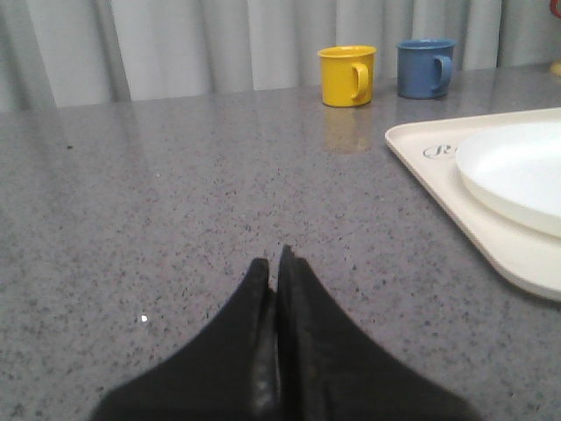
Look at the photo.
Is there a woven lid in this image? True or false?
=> False.
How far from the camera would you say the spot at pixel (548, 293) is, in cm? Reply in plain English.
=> Roughly 20.9 cm from the viewpoint.
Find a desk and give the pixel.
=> (158, 211)
